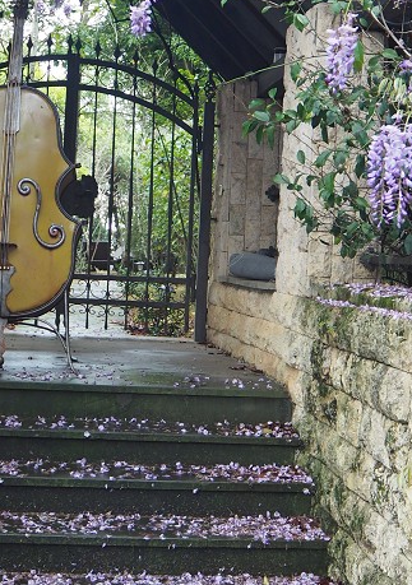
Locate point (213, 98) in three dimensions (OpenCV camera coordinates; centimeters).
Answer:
(5, -133, 656)

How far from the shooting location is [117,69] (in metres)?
6.40

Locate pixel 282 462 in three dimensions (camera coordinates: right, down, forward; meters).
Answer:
(0.33, 0.73, 4.28)

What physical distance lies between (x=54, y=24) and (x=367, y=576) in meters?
5.38

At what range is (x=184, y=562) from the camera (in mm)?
3725

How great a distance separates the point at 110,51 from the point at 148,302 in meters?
2.03

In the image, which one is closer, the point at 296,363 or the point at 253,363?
the point at 296,363

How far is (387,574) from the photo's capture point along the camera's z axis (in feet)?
10.6

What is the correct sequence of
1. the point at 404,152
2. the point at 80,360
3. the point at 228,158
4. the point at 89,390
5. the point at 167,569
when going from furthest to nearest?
the point at 228,158 > the point at 80,360 > the point at 89,390 > the point at 167,569 > the point at 404,152

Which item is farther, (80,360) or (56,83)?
(56,83)

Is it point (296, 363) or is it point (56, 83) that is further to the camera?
point (56, 83)

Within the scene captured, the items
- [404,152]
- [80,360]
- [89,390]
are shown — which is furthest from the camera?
[80,360]

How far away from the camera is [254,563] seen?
3.77 meters

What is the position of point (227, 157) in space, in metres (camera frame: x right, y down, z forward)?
(0.14, -0.90, 6.40)

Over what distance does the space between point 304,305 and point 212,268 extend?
7.69ft

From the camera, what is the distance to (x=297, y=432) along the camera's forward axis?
173 inches

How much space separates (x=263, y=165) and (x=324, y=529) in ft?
9.98

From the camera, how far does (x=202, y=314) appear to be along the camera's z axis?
679 cm

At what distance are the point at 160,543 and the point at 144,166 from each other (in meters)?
6.44

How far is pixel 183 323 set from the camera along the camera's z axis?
815 cm

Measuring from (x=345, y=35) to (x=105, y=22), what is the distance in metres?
4.57

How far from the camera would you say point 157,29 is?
6.59m

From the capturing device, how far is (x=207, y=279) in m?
6.74
